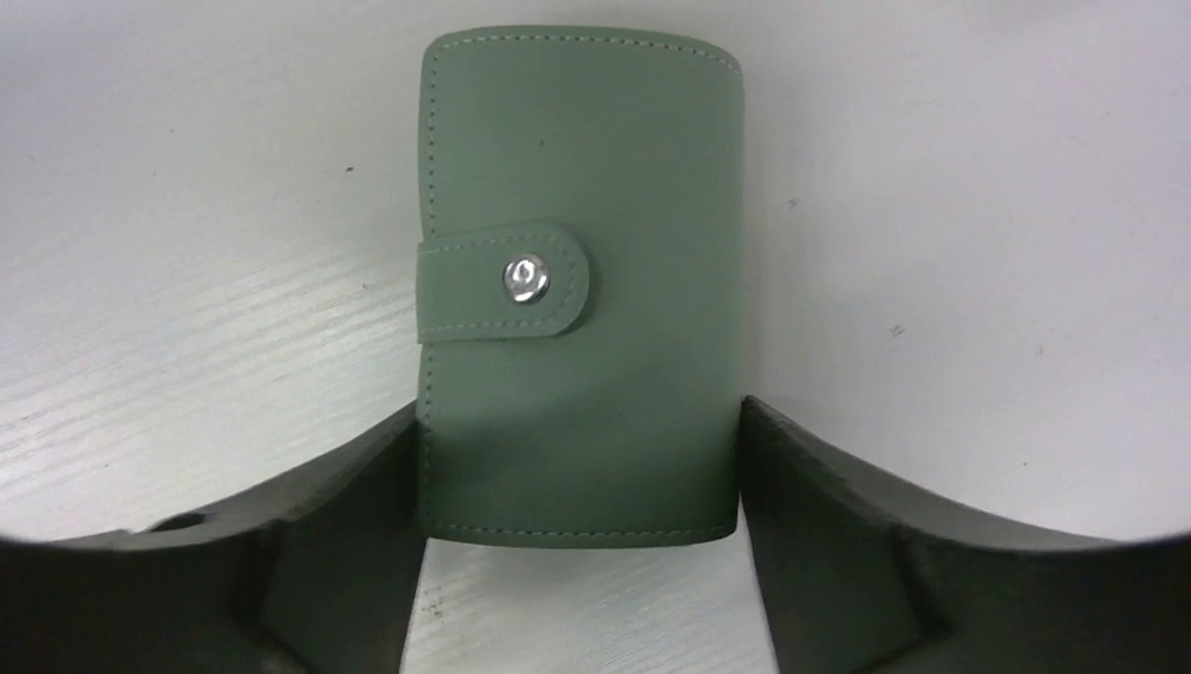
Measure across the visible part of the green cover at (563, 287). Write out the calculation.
Physical size ≈ 6.6 cm
Edges: (417, 287), (740, 287)
Size in pixels = 740 - 417 = 323 px
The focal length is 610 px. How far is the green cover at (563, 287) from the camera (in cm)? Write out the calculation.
Depth = focal length · physical size / size in pixels = 610 · 6.6 / 323 = 12.5 cm
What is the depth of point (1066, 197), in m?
0.16
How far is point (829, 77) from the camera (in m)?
0.15
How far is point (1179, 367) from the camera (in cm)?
16.0
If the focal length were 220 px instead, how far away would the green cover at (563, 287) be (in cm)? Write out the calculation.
Depth = focal length · physical size / size in pixels = 220 · 6.6 / 323 = 4.5 cm
